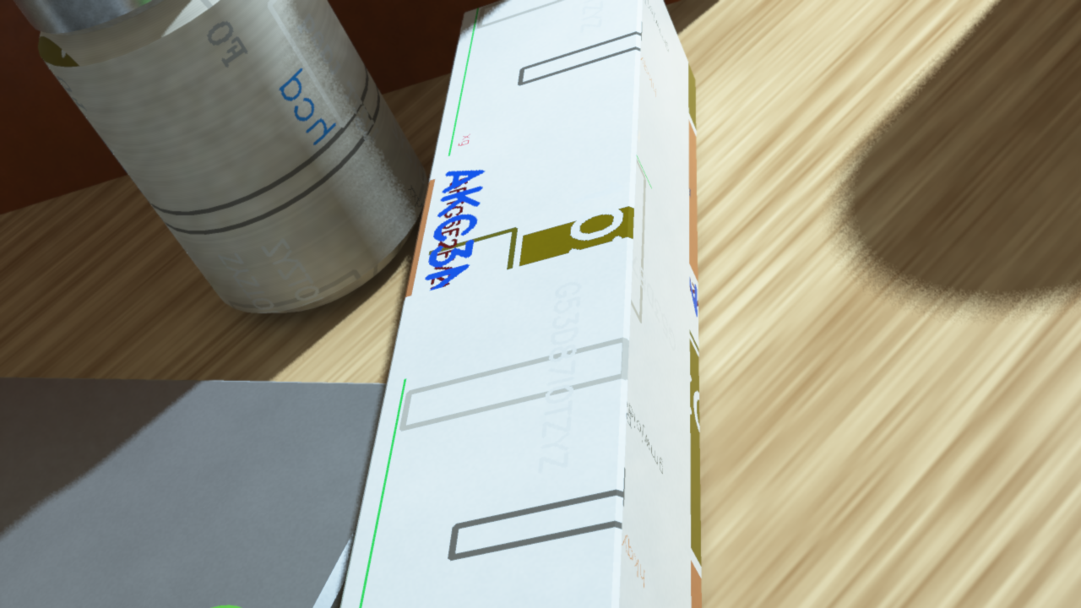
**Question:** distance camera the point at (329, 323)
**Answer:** 348 millimetres

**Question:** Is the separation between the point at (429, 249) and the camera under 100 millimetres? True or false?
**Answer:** false

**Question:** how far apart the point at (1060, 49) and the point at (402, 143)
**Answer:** 152 millimetres

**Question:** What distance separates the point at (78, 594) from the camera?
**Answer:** 293 millimetres

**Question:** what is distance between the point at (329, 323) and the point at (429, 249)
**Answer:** 72 millimetres

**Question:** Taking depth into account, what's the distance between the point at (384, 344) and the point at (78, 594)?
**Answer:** 86 millimetres

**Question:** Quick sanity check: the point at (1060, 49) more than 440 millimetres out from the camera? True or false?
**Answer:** false

